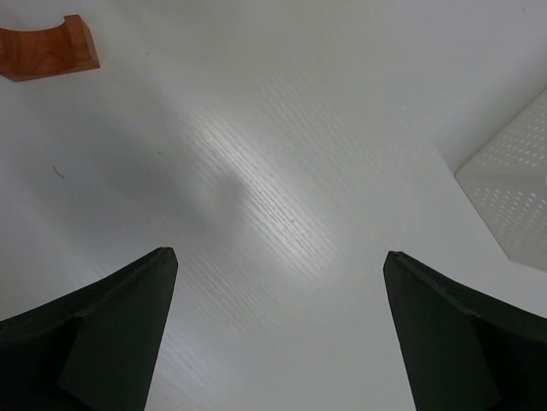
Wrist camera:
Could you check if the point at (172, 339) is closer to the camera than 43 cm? yes
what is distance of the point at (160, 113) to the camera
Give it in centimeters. The camera is 30.6 cm from the point at (160, 113).
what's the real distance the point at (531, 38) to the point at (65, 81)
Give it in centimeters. It comes to 42.0 cm.
